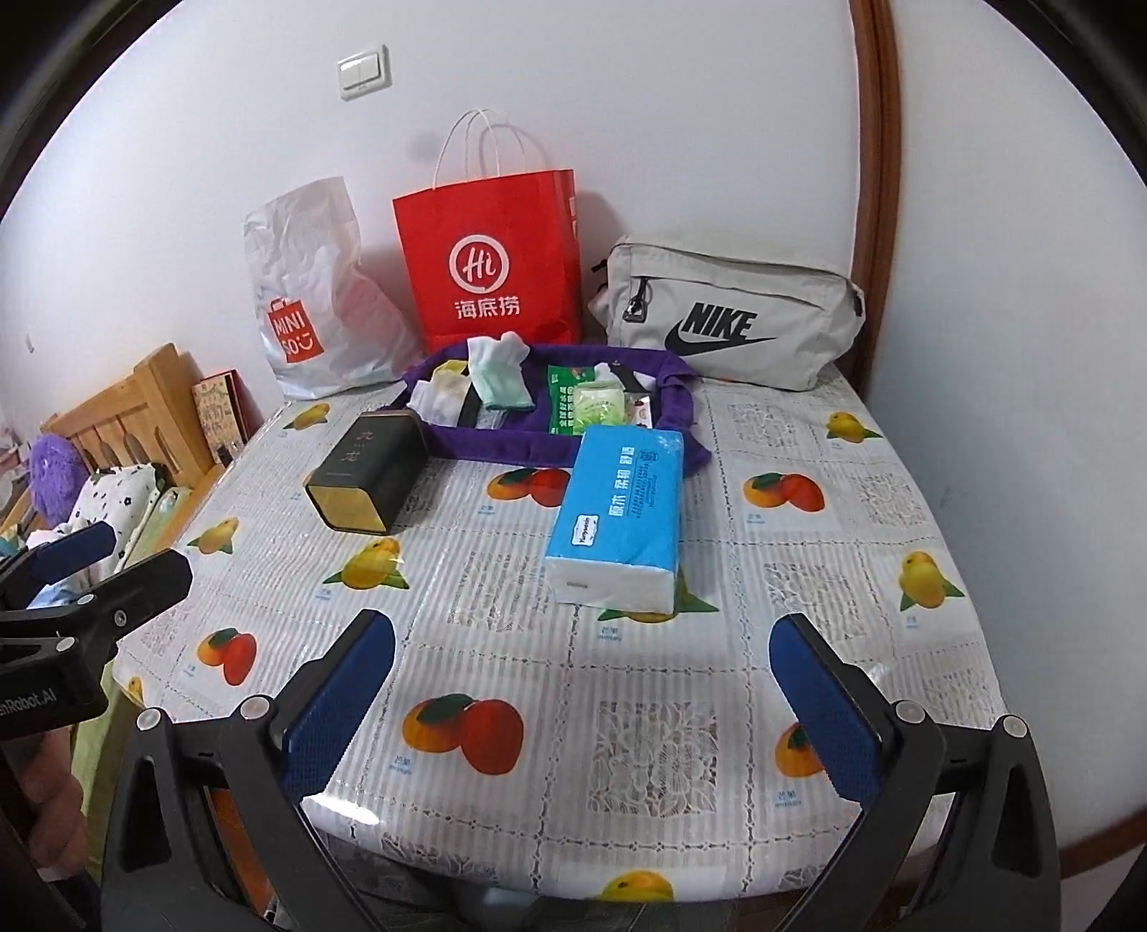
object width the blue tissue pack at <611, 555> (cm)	8.6
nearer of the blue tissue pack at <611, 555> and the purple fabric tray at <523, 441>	blue tissue pack
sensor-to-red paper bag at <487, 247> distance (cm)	50.6
